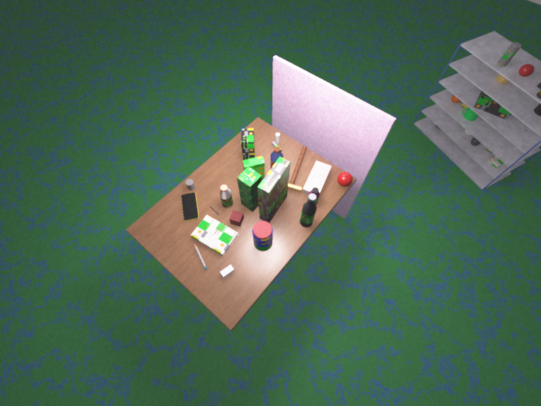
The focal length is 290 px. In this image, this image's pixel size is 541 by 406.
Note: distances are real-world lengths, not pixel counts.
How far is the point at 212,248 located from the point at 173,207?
0.981 ft

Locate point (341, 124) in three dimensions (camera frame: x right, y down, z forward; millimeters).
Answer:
(364, -406, 1516)

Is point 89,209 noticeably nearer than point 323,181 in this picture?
No

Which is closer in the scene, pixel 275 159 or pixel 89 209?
pixel 275 159

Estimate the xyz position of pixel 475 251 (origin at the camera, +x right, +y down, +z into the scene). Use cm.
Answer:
(141.3, 33.3, 202.3)

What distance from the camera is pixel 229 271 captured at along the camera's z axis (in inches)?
48.73

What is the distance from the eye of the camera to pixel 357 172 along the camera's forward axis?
169.1 cm

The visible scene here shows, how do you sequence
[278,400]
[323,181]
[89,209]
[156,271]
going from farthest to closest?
[89,209] > [156,271] > [278,400] > [323,181]

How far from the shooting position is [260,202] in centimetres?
124.3

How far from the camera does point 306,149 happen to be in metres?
1.564

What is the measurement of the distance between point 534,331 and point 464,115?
1514mm

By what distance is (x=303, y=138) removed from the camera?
180.2cm

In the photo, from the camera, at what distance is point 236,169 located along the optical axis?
4.996ft

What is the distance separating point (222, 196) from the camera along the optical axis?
4.336ft

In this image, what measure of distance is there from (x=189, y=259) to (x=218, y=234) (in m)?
0.167

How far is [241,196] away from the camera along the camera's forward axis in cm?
135.3

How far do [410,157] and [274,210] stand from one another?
160.6cm
